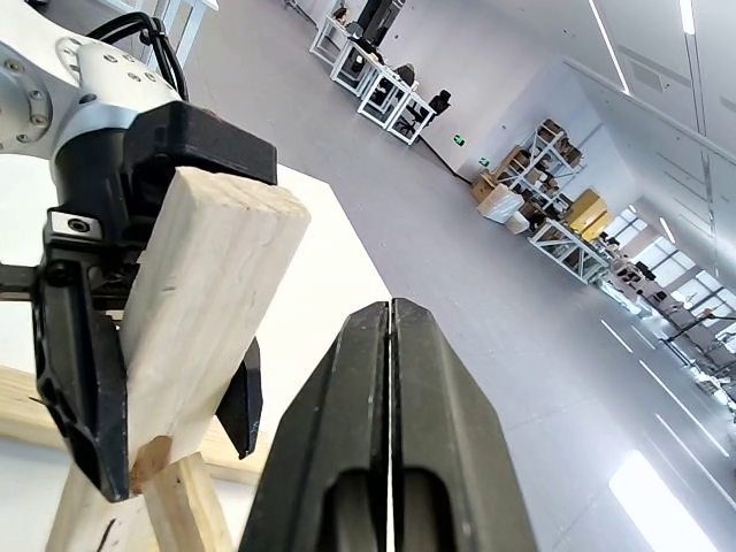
Measured from the camera, the point at (56, 460) is 0.226 m away.
Of the two, the point at (242, 407) and the point at (429, 369), the farther is the point at (242, 407).
The depth at the point at (75, 228) is 0.120 m.
Checking the point at (60, 443) against the point at (421, 369), the one with less depth is the point at (421, 369).
The real-world distance between the point at (75, 228) and the point at (242, 407) is approximately 0.086 m.
From the lens, the point at (161, 63) is about 0.207 m away.
